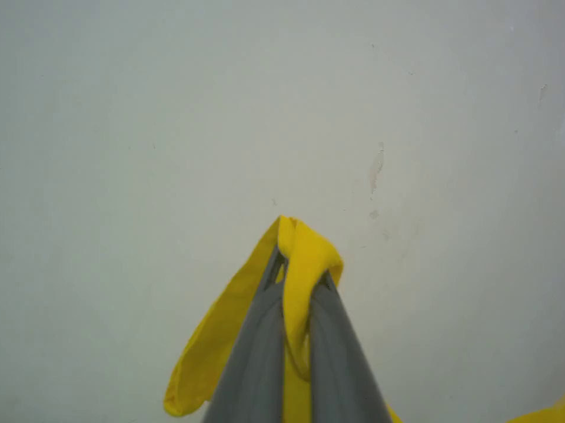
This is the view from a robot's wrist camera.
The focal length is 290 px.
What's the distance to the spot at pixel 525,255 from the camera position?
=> 56.4 cm or so.
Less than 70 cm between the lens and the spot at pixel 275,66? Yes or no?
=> yes
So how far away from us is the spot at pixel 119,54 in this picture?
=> It's about 41.2 cm away.
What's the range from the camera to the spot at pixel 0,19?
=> Roughly 38.3 cm from the viewpoint.
